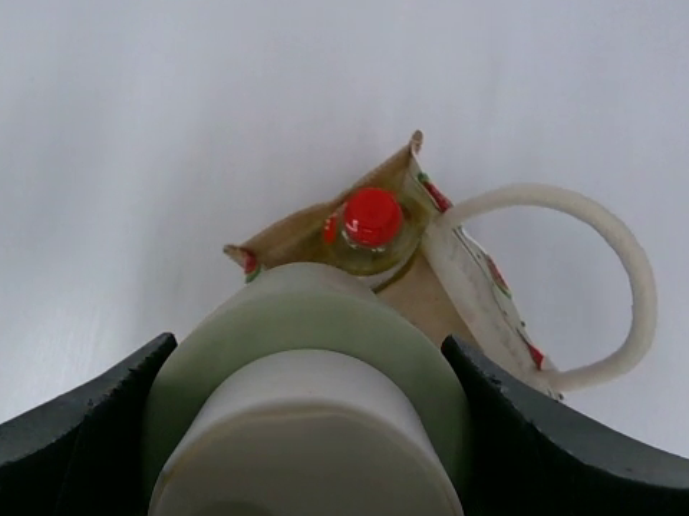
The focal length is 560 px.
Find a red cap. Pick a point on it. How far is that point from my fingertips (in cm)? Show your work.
Where the fingertips would meet: pixel (310, 340), depth ≈ 14.9 cm
Red cap: pixel (373, 217), depth ≈ 28.3 cm
Forward = object depth - fingertip depth = 28.3 - 14.9 = 13.4 cm
Right of the fingertips ≈ 2.9 cm
Down from the fingertips ≈ -4.4 cm
Straight-line distance = sqrt(forward^2 + right^2 + down^2) = sqrt(13.4^2 + 2.9^2 + (-4.4)^2) = 14.4 cm
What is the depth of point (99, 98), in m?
0.524
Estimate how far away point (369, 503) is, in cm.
7.8
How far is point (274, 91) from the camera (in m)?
0.513
